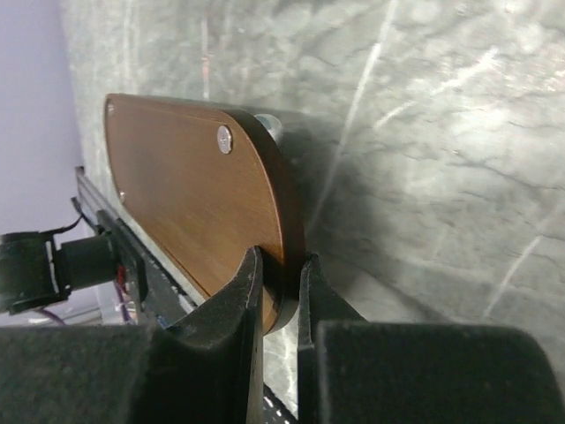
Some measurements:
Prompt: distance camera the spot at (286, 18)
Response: 16.4 centimeters

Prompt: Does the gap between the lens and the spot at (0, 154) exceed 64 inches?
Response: No

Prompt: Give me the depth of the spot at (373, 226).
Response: 14.4 centimeters

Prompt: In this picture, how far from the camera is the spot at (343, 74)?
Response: 14.3 centimeters

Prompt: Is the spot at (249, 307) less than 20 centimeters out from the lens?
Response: Yes

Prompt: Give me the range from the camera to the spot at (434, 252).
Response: 12.3 centimeters

